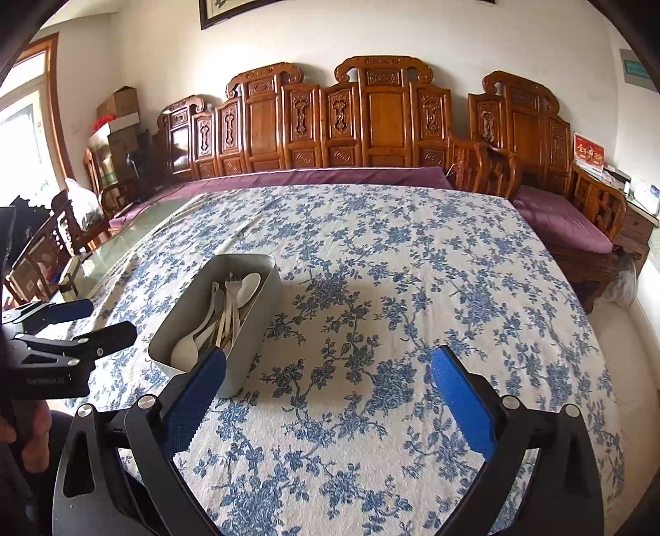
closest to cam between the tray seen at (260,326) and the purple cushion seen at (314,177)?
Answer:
The tray
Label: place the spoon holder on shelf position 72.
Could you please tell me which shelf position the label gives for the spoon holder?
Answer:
Position 72
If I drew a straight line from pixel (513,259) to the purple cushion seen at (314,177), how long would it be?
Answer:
97 centimeters
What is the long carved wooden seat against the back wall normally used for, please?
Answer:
Sitting on
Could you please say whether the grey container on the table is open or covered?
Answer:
The grey container is open at the top.
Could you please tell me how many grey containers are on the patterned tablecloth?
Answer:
One
